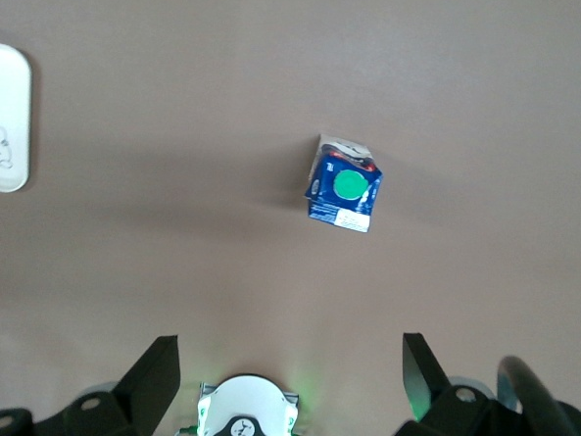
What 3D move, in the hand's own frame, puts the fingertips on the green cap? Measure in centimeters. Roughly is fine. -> 5 centimetres right, 5 centimetres up, 26 centimetres forward
